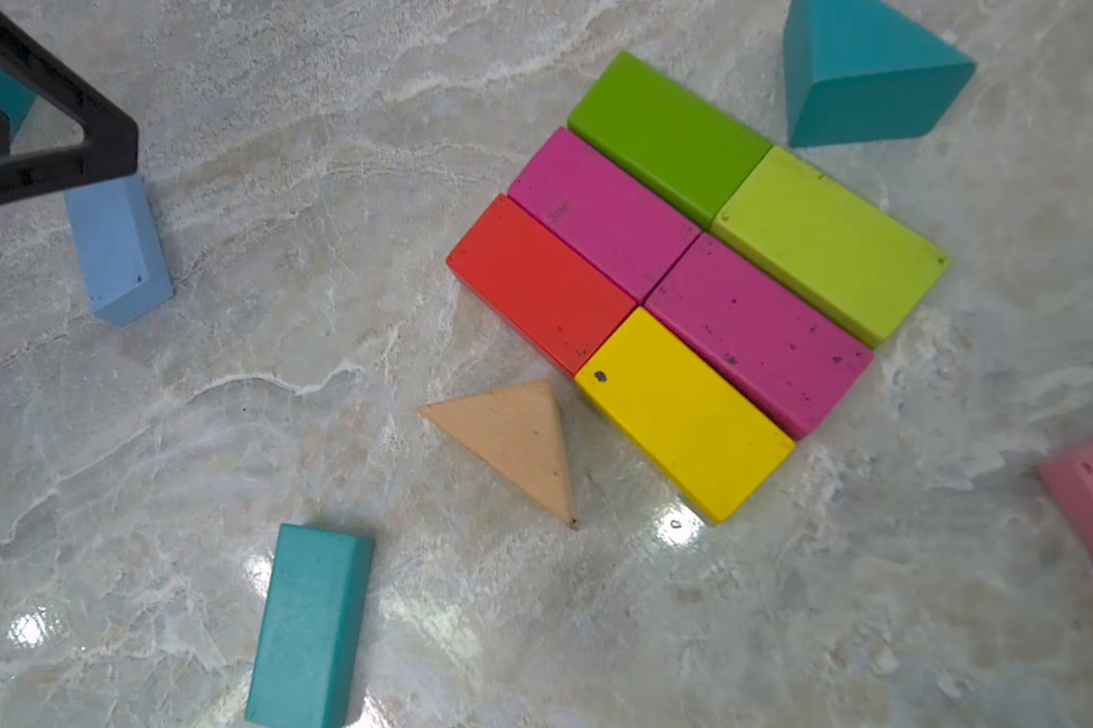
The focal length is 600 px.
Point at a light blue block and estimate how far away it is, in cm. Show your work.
Position in the image: (116, 238)
Edges: (79, 262), (159, 240)
Size in the image = √((159 - 79)² + (262 - 240)²) = 83 px
Actual size ≈ 3.2 cm
Distance = focal length × actual size / size in the image = 600 × 3.2 / 83 = 23.1 cm
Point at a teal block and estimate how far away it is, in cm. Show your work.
Position in the image: (307, 642)
Edges: (262, 623), (356, 641)
Size in the image = √((356 - 262)² + (641 - 623)²) = 96 px
Actual size ≈ 3.2 cm
Distance = focal length × actual size / size in the image = 600 × 3.2 / 96 = 20.0 cm
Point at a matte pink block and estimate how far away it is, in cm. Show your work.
Position in the image: (767, 340)
Edges: (675, 265), (839, 400)
Size in the image = √((839 - 675)² + (400 - 265)²) = 212 px
Actual size ≈ 6.1 cm
Distance = focal length × actual size / size in the image = 600 × 6.1 / 212 = 17.3 cm
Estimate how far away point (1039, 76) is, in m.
0.189
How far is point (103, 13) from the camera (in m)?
0.283
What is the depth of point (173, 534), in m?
0.230
